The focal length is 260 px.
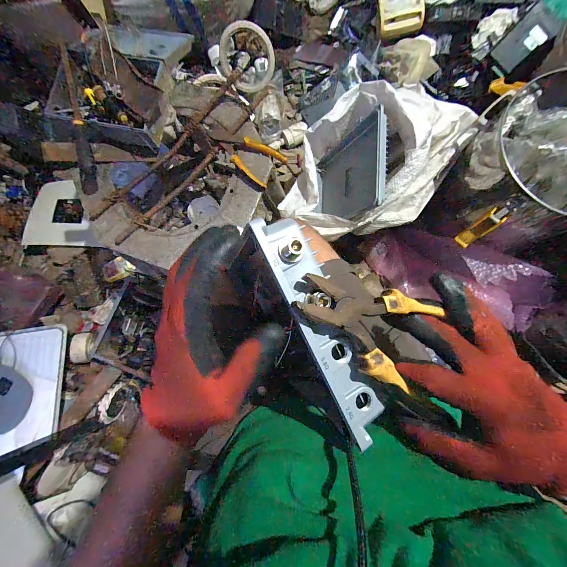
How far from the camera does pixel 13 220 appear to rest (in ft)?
3.30

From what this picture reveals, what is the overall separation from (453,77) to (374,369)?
3.300ft

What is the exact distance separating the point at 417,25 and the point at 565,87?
472mm

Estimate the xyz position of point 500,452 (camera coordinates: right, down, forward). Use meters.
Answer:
(0.163, 0.127, 0.197)

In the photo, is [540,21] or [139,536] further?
[540,21]

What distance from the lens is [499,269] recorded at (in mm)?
600

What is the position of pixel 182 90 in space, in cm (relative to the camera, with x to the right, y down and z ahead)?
(-22.7, -43.1, 58.6)

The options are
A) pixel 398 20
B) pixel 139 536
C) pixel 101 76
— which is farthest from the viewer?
pixel 398 20

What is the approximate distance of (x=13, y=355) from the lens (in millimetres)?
721

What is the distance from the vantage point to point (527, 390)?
205 mm

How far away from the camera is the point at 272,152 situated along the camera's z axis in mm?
541

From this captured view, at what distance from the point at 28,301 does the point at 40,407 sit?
1.062 feet

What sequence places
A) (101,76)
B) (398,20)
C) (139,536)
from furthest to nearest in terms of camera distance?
1. (398,20)
2. (101,76)
3. (139,536)

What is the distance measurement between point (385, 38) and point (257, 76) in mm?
410

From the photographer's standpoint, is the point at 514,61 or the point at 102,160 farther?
the point at 514,61

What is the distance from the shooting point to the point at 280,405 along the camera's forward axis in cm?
21.2

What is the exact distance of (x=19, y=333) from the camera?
74.3 cm

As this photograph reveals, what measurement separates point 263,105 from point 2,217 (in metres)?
1.04

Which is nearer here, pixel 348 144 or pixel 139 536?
pixel 139 536

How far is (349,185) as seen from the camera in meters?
0.68

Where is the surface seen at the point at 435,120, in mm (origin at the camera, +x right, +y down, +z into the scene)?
(321, -344, 555)

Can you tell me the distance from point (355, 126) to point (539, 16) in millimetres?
579

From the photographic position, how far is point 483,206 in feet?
1.97
